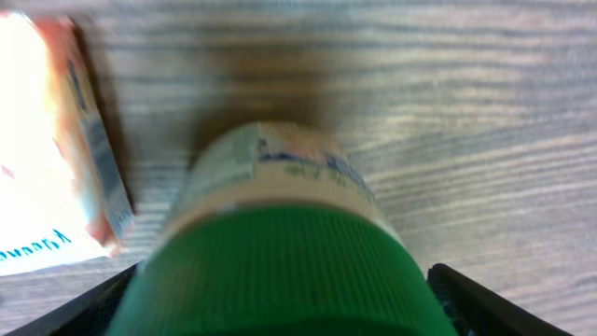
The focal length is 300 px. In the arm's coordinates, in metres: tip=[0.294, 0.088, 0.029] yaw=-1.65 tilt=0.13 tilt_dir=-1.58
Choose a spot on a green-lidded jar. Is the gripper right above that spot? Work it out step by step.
Green-lidded jar: pixel (281, 260)
Spot straight below the gripper: (285, 213)
Gap right in the picture ≈ -0.007 m
Gap up in the picture ≈ 0.033 m (measured parallel to the ground, though from here the point appears below the landing spot)
Picture right, in the arm's axes = (cos(yaw), sin(yaw)) = (cos(-1.65), sin(-1.65)) = (-0.079, -0.997)
Picture up, in the arm's axes = (-sin(yaw), cos(yaw)) = (0.997, -0.079)
Move = gap right × picture right + gap up × picture up = -0.007 × (-0.079, -0.997) + 0.033 × (0.997, -0.079) = (0.033, 0.004) m
Target = tip + move = (0.294, 0.088) + (0.033, 0.004) = (0.327, 0.092) m
Distance to move = √(0.033² + 0.004²) = 0.033 m
Lined up (within 0.02 m)? 0.033 ≥ 0.02, so no
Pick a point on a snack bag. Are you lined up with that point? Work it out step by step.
Snack bag: pixel (65, 205)
Spot straight below the gripper: (285, 213)
Gap right in the picture ≈ -0.068 m
Gap up in the picture ≈ 0.023 m
Picture right, in the arm's axes = (cos(yaw), sin(yaw)) = (cos(-1.65), sin(-1.65)) = (-0.079, -0.997)
Picture up, in the arm's axes = (-sin(yaw), cos(yaw)) = (0.997, -0.079)
Move = gap right × picture right + gap up × picture up = -0.068 × (-0.079, -0.997) + 0.023 × (0.997, -0.079) = (0.028, 0.066) m
Target = tip + move = (0.294, 0.088) + (0.028, 0.066) = (0.322, 0.154) m
Distance to move = √(0.028² + 0.066²) = 0.072 m
Lined up (within 0.02 m)? 0.072 ≥ 0.02, so no
